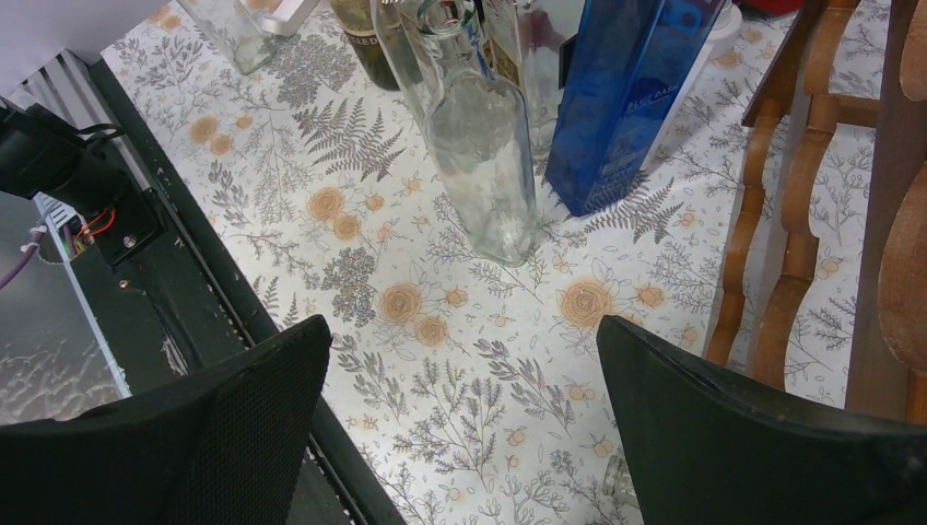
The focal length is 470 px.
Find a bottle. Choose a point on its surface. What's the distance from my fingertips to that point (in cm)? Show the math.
Where the fingertips would meet: at (465, 326), depth ≈ 14.9 cm
Bottle: at (478, 141), depth ≈ 28.3 cm
Ahead = object depth - fingertip depth = 28.3 - 14.9 = 13.4 cm
Right of the fingertips ≈ 0.7 cm
Down from the fingertips ≈ -9.4 cm
Total distance = sqrt(ahead^2 + right^2 + down^2) = sqrt(13.4^2 + 0.7^2 + (-9.4)^2) = 16.4 cm
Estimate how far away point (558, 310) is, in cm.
42.2
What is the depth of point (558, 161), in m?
0.415
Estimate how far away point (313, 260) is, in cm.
48.7
